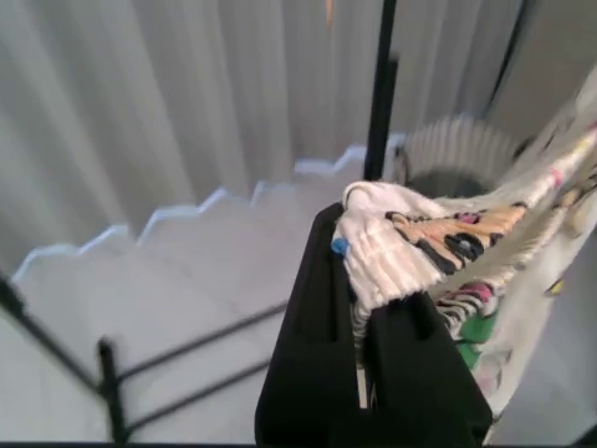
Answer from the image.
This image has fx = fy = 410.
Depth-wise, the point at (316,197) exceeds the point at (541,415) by 58.5 cm.
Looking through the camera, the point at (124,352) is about 112.1 cm away.
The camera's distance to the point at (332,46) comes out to 131.7 cm.
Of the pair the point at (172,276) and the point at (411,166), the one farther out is the point at (172,276).
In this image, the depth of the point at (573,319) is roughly 114.8 cm.
